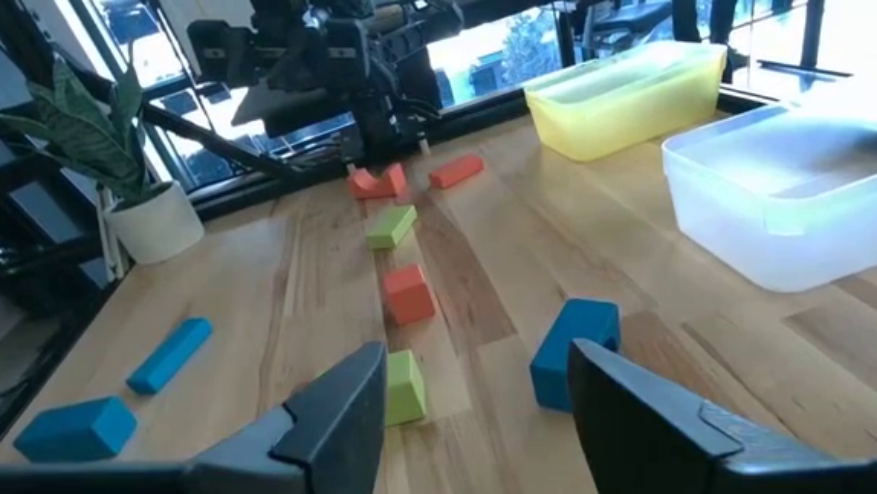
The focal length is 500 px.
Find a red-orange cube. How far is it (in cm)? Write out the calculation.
Pixel: (407, 288)
Opposite edges: (399, 269), (416, 320)
Apparent size = √((416 − 399)² + (320 − 269)²) = 54 px
Physical size ≈ 4.0 cm
Distance from the camera = focal length × physical size ÷ apparent size = 500 × 4.0 ÷ 54 = 37.0 cm
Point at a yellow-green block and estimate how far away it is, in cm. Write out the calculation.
Pixel: (407, 389)
Opposite edges: (405, 351), (405, 421)
Apparent size = 421 − 351 = 70 px
Physical size ≈ 4.1 cm
Distance from the camera = focal length × physical size ÷ apparent size = 500 × 4.1 ÷ 70 = 29.3 cm
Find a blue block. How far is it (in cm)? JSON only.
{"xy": [81, 432], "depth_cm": 31.7}
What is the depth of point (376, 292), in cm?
42.5
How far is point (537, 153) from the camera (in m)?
0.591
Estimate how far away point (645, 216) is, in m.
0.410
